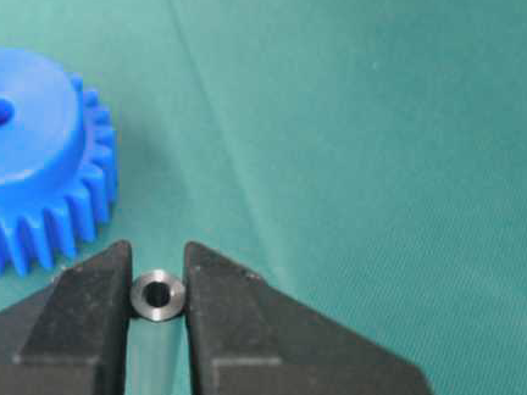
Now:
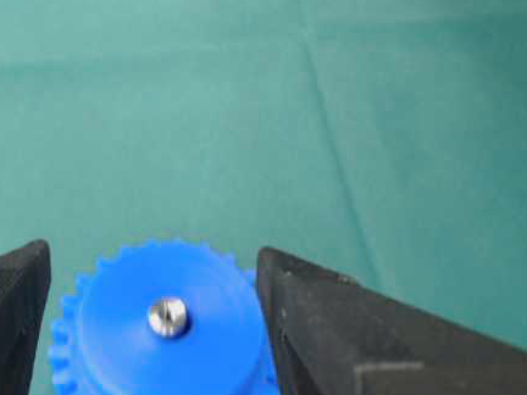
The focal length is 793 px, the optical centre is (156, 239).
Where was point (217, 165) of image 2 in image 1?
[55, 10]
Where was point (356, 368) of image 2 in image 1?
on the gripper
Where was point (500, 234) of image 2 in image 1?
[316, 45]
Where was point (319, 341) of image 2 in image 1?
on the gripper
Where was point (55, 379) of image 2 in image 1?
out of view
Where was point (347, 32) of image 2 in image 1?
out of view
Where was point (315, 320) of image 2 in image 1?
on the gripper
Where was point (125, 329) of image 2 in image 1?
out of view
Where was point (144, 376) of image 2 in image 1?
out of view
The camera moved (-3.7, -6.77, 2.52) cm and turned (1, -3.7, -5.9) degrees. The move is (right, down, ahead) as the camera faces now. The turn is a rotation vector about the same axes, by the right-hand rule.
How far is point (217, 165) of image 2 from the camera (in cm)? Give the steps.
In image 1: (55, 10)
Lens distortion: small
Without the rotation = (55, 10) rotated by (-1, 3.7, 5.9) degrees = (130, 20)
Shift in y = 20 − 165 = -145 px
Pixels from centre = 20 − 239 = -219 px
Depth = (focal length × move down − pixels from centre × move ahead) / shift = (793 × (-6.77) − (-219) × 2.52) / (-145) = (-5368.61 − (-551.88)) / (-145) = -4816.73 / (-145) = 33.2 cm
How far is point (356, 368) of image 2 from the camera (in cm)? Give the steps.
In image 1: it moves with the camera, so can't triangulate
Depth ≈ 10.2 cm
